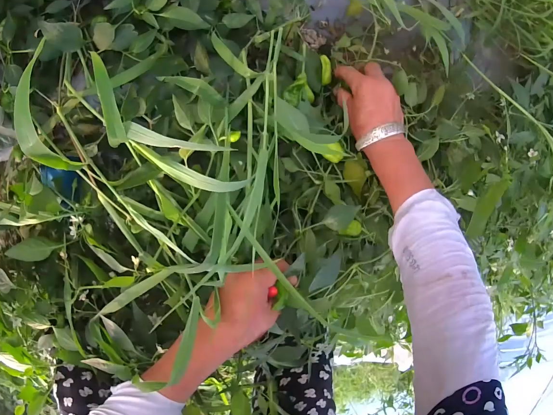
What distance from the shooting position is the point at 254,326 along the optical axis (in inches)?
10.81

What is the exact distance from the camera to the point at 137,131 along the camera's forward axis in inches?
6.81

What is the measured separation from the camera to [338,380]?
4.815 ft

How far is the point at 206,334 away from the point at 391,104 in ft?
1.042

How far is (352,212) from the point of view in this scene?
1.063ft

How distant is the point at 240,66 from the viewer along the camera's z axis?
246 mm

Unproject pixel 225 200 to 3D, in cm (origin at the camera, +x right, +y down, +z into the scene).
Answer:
(-4.1, -0.5, 23.3)

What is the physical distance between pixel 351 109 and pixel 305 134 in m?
0.072

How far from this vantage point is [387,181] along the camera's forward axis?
30.8cm

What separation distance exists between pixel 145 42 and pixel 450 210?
0.350 metres

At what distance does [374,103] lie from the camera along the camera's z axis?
315mm

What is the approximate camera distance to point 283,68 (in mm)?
397

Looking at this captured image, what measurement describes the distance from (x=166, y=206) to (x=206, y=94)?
0.103 metres

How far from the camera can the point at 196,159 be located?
274 millimetres

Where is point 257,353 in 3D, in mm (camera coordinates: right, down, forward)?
(-17, 177, 328)

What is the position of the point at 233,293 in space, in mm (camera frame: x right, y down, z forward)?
(-40, 82, 274)
